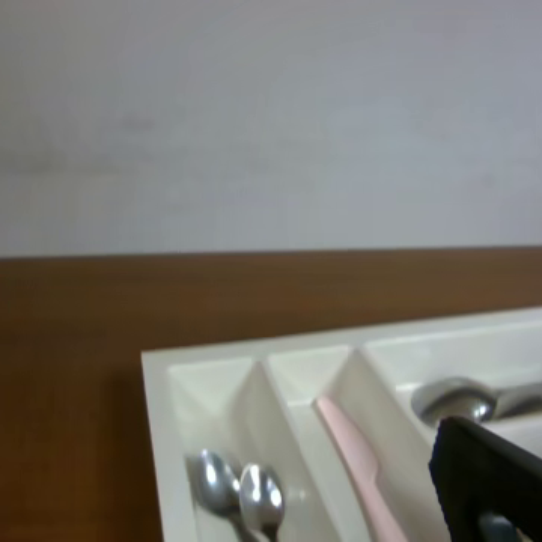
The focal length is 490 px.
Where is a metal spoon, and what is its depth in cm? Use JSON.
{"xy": [261, 496], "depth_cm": 30.5}
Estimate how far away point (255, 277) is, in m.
0.589
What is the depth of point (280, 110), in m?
0.576
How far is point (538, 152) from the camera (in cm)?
61.7
